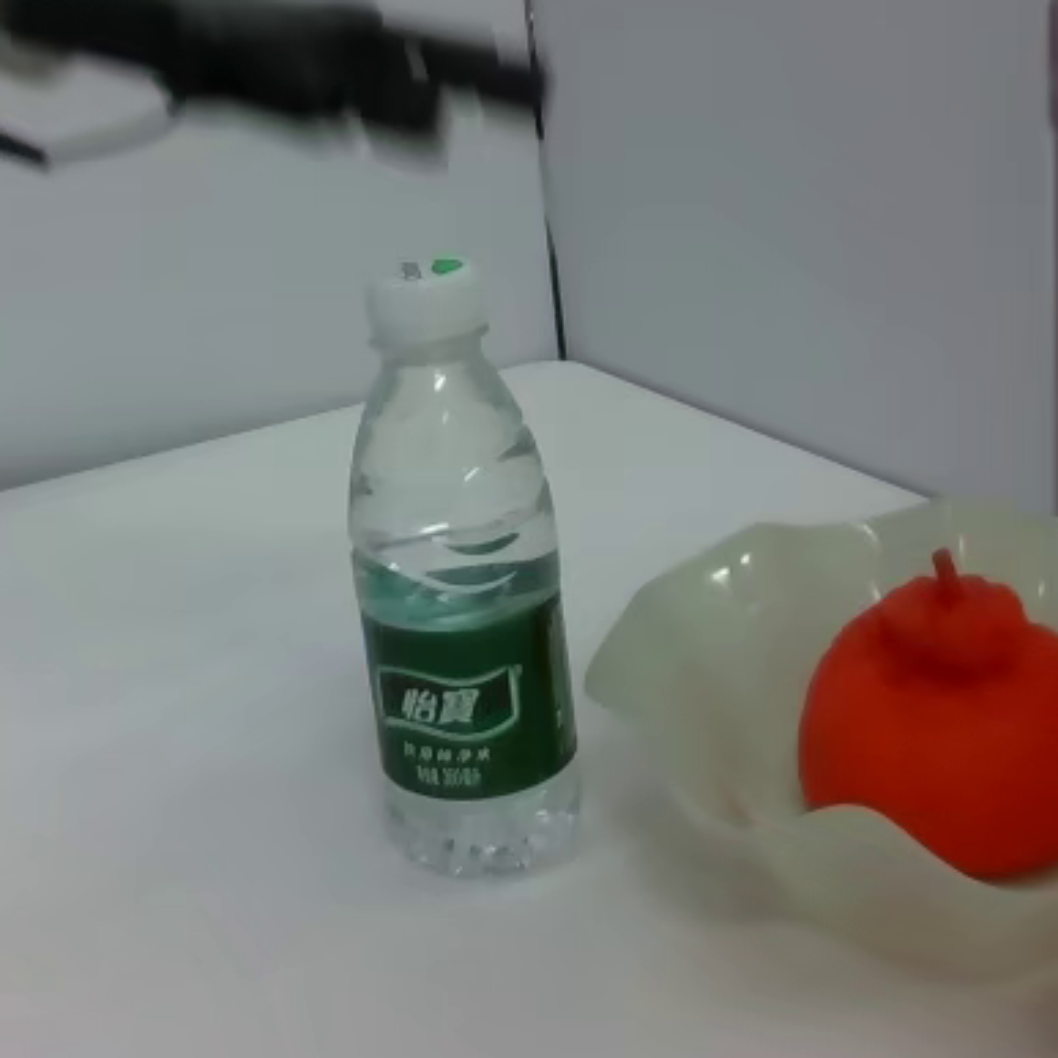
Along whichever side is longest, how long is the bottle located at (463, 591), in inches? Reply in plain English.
Tip to tip, the bottle located at (463, 591) measures about 7 in.

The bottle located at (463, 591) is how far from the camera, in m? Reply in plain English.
Along the camera's viewing axis, the bottle located at (463, 591) is 0.45 m out.

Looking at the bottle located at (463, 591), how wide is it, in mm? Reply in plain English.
In reality, the bottle located at (463, 591) is 59 mm wide.

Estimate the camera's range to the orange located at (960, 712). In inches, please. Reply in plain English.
In this image, the depth of the orange located at (960, 712) is roughly 18 in.

